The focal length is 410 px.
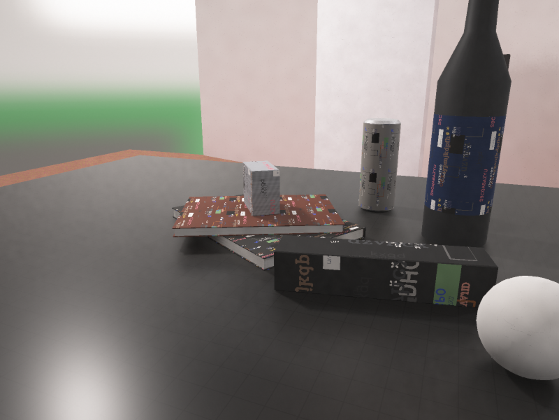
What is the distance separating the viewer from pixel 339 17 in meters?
1.485

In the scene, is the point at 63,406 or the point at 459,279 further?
the point at 459,279

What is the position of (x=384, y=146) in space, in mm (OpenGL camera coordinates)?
(148, 89, -581)

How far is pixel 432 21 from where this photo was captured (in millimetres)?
1376

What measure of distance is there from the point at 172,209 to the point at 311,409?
44.4 cm

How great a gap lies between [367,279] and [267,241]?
0.451 ft

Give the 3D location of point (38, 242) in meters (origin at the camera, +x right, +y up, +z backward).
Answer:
(-0.293, -0.040, -0.503)

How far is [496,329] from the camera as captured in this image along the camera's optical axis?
10.13 inches

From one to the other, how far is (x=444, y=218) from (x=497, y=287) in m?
0.219

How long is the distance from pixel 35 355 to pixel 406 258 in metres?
0.297

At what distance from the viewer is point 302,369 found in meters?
0.279

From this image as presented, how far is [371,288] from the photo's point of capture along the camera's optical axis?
367 millimetres

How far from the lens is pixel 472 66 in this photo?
1.421ft

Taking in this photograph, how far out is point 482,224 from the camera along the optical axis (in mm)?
478

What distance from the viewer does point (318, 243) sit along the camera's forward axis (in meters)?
0.391

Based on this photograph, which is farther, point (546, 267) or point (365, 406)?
point (546, 267)

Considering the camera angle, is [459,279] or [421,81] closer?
[459,279]
